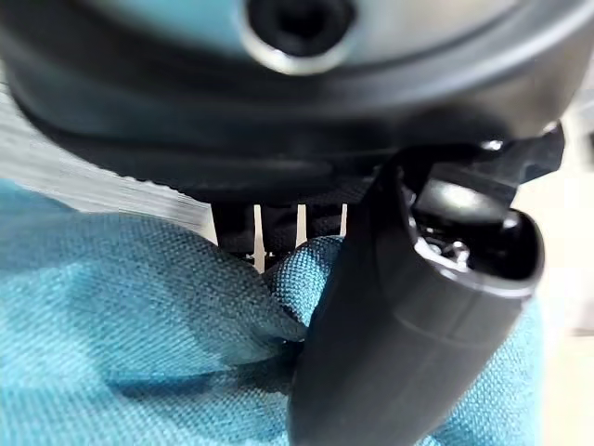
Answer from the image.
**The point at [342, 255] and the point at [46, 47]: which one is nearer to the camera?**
The point at [46, 47] is in front.

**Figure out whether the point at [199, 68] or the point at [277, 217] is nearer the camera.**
Closer: the point at [199, 68]

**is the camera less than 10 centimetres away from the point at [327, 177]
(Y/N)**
Y

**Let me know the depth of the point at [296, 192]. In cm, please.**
The camera is 7.8 centimetres from the point at [296, 192].

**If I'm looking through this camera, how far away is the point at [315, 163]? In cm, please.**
The depth is 6.2 centimetres.

